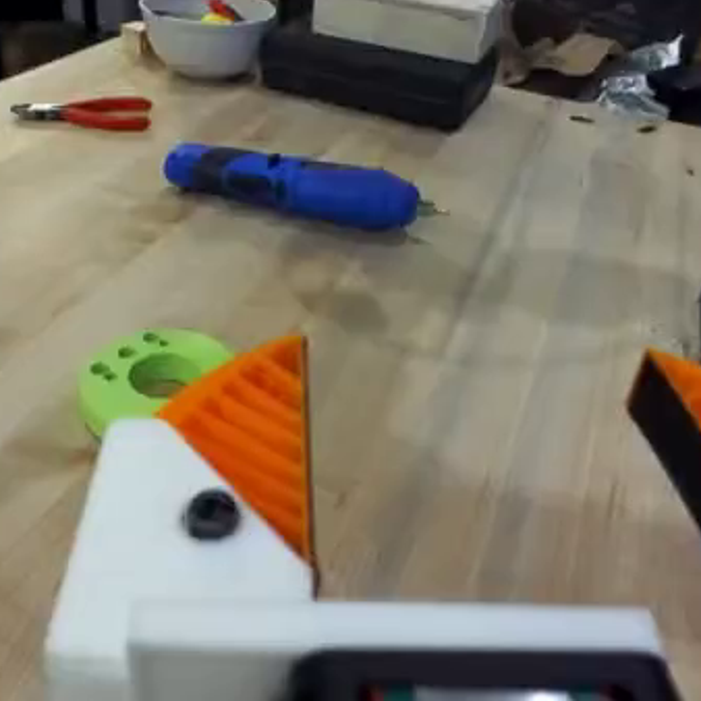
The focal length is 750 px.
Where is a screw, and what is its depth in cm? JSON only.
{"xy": [210, 517], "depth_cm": 13.1}
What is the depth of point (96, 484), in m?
0.136
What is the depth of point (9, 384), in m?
0.414
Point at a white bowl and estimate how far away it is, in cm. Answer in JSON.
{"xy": [206, 50], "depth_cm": 79.5}
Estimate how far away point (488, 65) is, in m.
0.834
